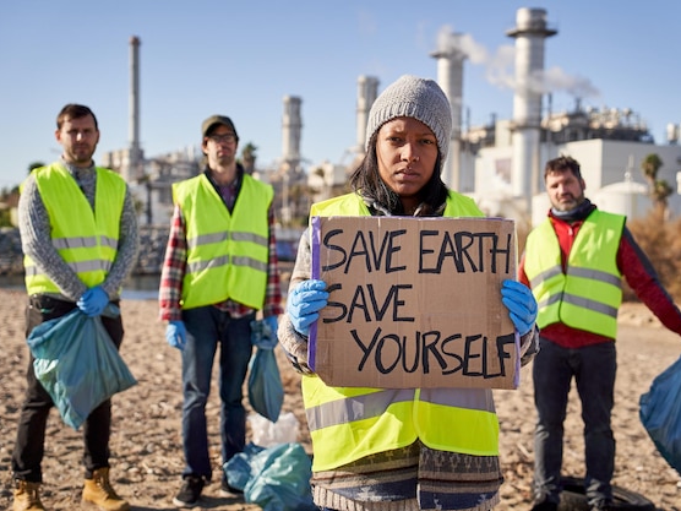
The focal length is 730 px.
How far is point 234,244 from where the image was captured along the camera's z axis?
4.24m

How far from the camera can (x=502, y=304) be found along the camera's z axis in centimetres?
204

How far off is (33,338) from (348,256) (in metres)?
2.26

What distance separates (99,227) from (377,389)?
2374mm

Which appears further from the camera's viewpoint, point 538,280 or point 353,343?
point 538,280

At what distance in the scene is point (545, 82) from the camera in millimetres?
49071

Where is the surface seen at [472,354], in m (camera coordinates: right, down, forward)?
(0.37, 0.28, 2.05)

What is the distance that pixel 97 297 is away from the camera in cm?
373

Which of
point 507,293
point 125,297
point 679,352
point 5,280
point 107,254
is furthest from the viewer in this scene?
point 5,280

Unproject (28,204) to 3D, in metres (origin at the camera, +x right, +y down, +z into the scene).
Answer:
(-1.61, -0.27, 3.79)

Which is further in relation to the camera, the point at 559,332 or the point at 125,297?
the point at 125,297

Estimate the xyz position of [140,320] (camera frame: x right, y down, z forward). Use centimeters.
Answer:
(-351, 114, 1281)

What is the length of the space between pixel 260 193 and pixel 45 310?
1.41 meters

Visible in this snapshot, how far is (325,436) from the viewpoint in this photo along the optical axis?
217cm

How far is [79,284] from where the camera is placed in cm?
372

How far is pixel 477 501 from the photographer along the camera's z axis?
2108mm

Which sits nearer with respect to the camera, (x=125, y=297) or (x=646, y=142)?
(x=125, y=297)

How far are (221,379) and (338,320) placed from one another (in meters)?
2.38

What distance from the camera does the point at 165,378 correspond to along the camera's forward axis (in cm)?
722

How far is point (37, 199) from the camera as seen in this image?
3.79m

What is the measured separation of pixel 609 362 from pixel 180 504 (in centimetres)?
246

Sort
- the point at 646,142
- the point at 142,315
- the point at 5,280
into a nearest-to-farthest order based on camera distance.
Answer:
the point at 142,315 < the point at 5,280 < the point at 646,142

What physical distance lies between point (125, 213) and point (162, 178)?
2902 inches
